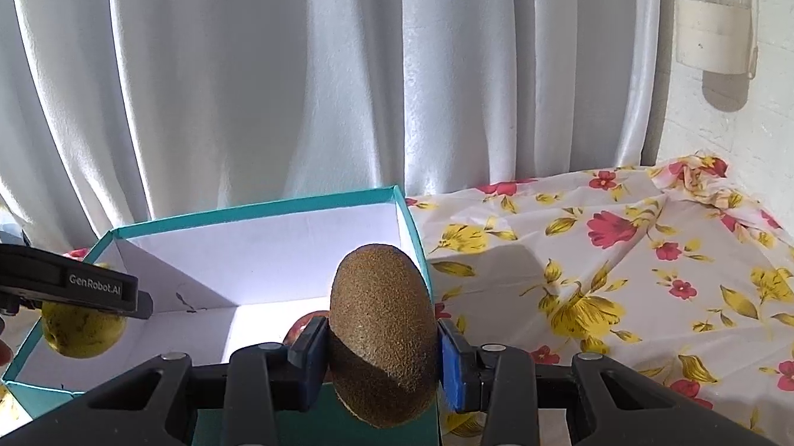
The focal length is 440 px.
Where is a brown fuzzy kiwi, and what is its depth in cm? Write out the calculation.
Location: (381, 331)
Edges: (328, 336), (438, 336)
Apparent size = 438 - 328 = 110 px
Real size ≈ 3.1 cm
Depth = focal length * real size / apparent size = 440 * 3.1 / 110 = 12.4 cm
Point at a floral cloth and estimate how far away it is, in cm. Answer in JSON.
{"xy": [639, 273], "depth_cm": 39.0}
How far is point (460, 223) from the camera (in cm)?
51.8
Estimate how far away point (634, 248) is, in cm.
42.5
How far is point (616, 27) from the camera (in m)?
0.513
